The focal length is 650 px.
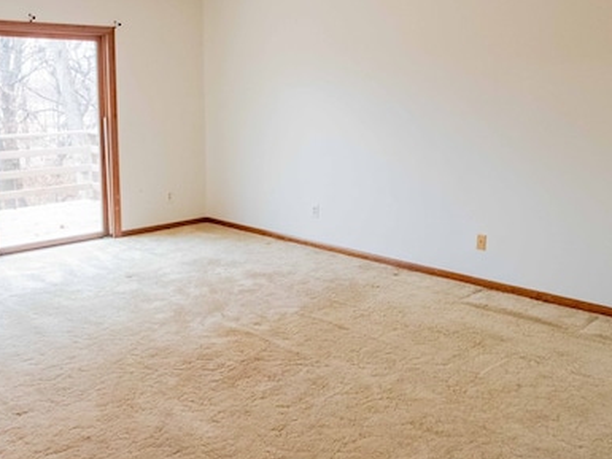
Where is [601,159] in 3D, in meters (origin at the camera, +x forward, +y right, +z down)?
(4.08, 1.79, -0.43)

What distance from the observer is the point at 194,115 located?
257 inches

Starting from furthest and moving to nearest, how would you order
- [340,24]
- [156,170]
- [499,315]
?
[156,170] > [340,24] > [499,315]

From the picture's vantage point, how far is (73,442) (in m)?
2.59

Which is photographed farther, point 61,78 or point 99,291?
point 61,78

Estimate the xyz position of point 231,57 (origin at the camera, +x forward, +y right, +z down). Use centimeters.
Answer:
(622, -73, -167)

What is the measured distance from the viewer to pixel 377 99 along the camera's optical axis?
5.13 metres

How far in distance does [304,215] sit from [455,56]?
1.99 m

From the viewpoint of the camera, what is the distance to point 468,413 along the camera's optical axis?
9.64 ft

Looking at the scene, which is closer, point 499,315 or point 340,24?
point 499,315

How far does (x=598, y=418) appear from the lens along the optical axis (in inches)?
116

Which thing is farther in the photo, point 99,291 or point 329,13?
point 329,13

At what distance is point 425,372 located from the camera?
3334 millimetres

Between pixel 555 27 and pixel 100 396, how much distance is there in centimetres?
342

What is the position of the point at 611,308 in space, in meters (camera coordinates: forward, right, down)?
(4.20, 1.88, 0.49)

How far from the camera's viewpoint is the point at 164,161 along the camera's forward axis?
6.35 meters

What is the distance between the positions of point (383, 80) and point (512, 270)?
1.71 metres

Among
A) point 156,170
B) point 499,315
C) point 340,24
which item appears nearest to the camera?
point 499,315

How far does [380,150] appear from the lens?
518 centimetres

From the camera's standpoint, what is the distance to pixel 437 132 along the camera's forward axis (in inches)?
189

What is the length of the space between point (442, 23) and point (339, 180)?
1535 millimetres

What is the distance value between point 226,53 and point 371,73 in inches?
70.1

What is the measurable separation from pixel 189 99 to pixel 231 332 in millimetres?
3365
